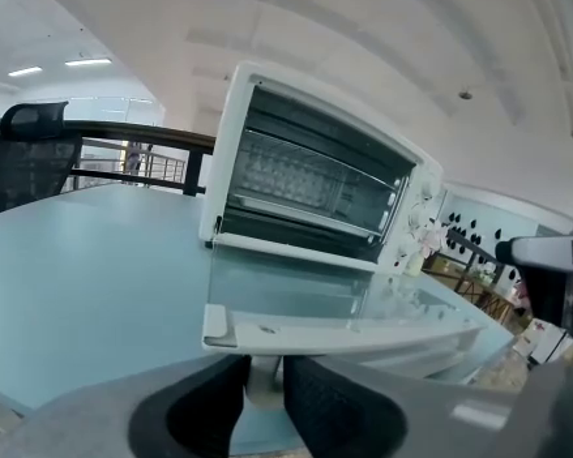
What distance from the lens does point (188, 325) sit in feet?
0.46

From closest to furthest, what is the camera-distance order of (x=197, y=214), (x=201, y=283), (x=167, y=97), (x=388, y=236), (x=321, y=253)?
(x=201, y=283), (x=321, y=253), (x=388, y=236), (x=197, y=214), (x=167, y=97)

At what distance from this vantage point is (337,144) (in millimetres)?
336

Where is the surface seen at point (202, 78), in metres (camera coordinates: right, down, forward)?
(-1.758, -3.442, 3.690)

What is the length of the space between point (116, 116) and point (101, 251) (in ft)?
16.95

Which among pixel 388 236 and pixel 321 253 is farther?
pixel 388 236

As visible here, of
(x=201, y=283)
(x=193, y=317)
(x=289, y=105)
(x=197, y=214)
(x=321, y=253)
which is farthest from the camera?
(x=197, y=214)

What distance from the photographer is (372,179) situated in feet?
1.25

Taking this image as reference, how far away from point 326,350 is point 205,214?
0.23 m

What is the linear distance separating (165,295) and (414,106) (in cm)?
512.1

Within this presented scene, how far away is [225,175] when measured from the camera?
0.25m

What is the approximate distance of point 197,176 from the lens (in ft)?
2.67

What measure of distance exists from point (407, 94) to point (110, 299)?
4922 mm

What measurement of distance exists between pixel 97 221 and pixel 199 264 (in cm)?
23.2

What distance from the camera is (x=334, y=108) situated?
0.870 ft

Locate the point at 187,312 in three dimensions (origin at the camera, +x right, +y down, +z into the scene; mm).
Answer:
(-89, 74, 152)

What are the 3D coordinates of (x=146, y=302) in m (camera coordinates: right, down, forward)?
(-0.126, 0.064, 0.143)

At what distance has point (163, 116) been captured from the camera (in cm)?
365.0

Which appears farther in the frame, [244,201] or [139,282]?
[244,201]

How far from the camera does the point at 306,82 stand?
0.24 m

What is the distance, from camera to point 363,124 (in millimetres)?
284

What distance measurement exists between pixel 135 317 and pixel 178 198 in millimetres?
597

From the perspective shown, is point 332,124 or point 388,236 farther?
point 388,236
